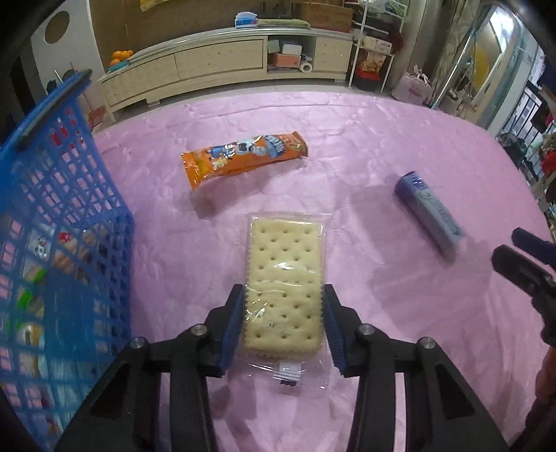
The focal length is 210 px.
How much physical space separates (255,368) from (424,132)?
363mm

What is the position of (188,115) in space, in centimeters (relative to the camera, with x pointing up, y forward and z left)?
(15.7, 23.3, 12.4)

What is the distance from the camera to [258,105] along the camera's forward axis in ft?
0.797

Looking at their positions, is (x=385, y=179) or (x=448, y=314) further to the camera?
(x=385, y=179)

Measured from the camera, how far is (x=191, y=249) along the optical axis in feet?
0.477

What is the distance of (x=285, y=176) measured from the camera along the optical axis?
182 millimetres

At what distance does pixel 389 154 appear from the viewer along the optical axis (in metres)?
0.209

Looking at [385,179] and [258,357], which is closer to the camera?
[258,357]

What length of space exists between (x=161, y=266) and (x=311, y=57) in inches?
60.73

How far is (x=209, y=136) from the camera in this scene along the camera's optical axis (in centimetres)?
20.9

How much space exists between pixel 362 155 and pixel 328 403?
0.222 m

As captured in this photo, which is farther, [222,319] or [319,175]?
[319,175]

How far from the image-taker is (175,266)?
0.139 m

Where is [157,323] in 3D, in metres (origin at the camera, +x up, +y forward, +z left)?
(-0.061, 0.118, 0.084)

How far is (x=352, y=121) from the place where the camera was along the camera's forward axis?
23.6 cm

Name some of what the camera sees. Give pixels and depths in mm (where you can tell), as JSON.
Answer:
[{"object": "clear-wrapped cracker pack", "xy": [283, 283]}, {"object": "blue mesh basket", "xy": [52, 216]}, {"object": "orange snack packet", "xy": [243, 156], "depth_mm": 155}]

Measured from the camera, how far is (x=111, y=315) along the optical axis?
90 millimetres

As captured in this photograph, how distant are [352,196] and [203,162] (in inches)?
4.93
